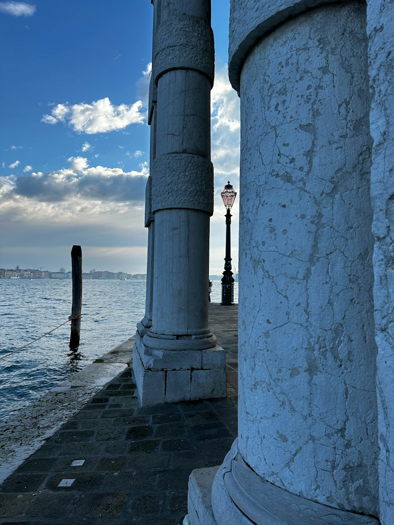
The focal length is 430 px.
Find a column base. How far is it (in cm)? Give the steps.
Location: (178, 373)
Edges: (134, 371), (225, 376)
Size in the image = √((225 - 134)² + (376 - 371)²) = 91 px
True size ≈ 95.5 cm
Depth = focal length × true size / size in the image = 430 × 95.5 / 91 = 451.3 cm
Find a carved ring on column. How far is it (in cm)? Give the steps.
Location: (184, 47)
Edges: (156, 44), (214, 49)
Size in the image = √((214 - 156)² + (49 - 44)²) = 58 px
True size ≈ 63.2 cm
Depth = focal length × true size / size in the image = 430 × 63.2 / 58 = 468.6 cm
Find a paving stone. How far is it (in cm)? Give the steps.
Location: (78, 482)
Edges: (46, 483), (102, 479)
Size in the image = √((102 - 46)² + (483 - 479)²) = 56 px
True size ≈ 41.1 cm
Depth = focal length × true size / size in the image = 430 × 41.1 / 56 = 315.6 cm
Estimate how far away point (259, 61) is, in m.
2.28
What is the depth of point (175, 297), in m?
4.63
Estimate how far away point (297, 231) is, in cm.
209.6
